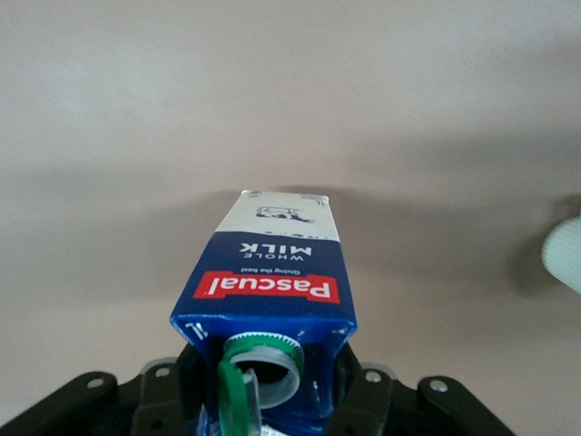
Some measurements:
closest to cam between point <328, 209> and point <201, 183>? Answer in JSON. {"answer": "point <328, 209>"}
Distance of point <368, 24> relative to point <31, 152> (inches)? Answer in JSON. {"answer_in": 13.9}
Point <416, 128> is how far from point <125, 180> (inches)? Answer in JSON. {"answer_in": 11.8}
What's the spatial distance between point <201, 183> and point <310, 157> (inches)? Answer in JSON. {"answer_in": 4.5}
